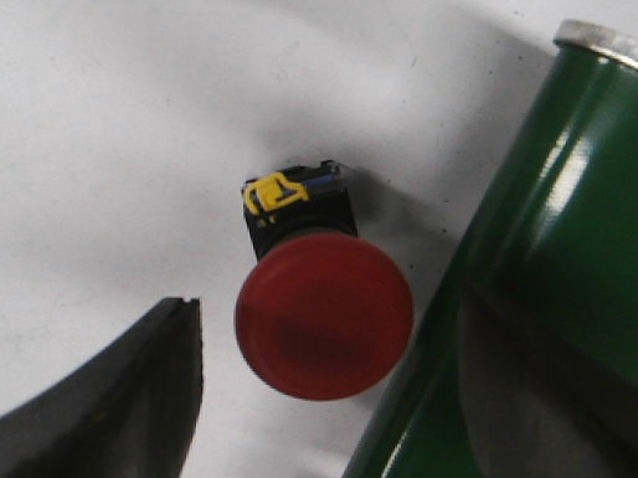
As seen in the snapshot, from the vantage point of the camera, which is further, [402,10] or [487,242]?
[402,10]

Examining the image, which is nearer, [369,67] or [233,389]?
[369,67]

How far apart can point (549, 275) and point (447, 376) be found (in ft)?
0.110

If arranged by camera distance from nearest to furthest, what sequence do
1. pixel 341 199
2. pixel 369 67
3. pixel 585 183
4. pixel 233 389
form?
pixel 585 183
pixel 341 199
pixel 369 67
pixel 233 389

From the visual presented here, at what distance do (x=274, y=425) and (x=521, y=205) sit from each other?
13.2cm

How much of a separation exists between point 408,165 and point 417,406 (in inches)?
3.20

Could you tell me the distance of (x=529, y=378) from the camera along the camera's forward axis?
0.312 ft

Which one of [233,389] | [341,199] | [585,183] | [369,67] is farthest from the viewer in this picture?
[233,389]

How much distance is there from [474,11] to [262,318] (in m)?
0.120

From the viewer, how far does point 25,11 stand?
0.568 feet

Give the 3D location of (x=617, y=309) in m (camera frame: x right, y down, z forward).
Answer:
(0.070, 0.016, 0.143)

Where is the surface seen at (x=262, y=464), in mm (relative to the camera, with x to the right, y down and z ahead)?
(-21, 82, 232)

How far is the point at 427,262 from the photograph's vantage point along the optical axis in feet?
0.694

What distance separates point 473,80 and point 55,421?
15.9cm

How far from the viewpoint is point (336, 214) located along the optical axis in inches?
6.57

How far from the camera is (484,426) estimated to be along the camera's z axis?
0.114 meters

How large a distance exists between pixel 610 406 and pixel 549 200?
0.211ft

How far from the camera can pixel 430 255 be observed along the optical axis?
0.691ft

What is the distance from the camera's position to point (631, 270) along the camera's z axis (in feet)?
0.460

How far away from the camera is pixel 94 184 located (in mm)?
192

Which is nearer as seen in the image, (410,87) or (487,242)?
(487,242)

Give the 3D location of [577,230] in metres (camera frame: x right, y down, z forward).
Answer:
(0.058, -0.002, 0.136)

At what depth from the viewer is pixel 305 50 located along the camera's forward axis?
18.4 cm
